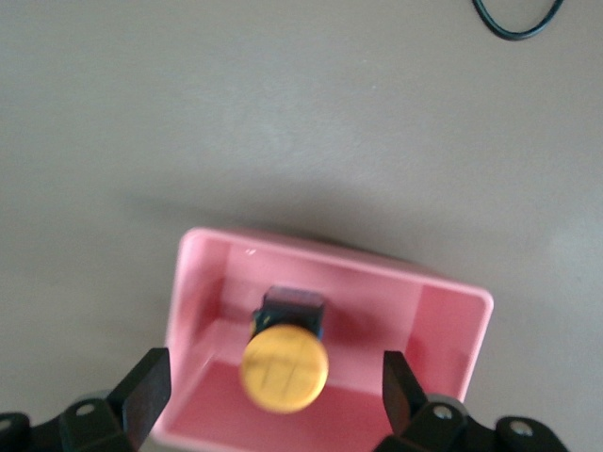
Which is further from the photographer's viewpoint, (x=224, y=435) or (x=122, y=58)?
(x=122, y=58)

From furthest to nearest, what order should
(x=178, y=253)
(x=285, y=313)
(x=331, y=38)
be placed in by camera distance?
(x=178, y=253) > (x=331, y=38) > (x=285, y=313)

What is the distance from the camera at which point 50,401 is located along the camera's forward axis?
0.831ft

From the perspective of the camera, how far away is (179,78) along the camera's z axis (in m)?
0.221

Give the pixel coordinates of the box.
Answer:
[443,330]

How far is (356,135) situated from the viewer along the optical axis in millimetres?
224

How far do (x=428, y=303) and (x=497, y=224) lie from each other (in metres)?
0.067

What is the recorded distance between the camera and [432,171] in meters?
0.226

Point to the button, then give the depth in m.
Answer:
(284, 368), 0.159 m

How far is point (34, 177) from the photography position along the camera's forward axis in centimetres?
23.1

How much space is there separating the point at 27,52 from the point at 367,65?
0.679 feet

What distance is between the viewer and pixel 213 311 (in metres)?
0.226

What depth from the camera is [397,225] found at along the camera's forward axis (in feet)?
0.758

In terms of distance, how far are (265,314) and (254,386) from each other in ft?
0.129

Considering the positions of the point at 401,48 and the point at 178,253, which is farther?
the point at 178,253

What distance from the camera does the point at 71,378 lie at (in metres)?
0.251

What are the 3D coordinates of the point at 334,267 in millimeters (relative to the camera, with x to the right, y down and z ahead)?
(19, 26, 233)

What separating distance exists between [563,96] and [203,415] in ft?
0.919

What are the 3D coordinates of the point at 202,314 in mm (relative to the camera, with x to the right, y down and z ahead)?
(-56, 48, 201)
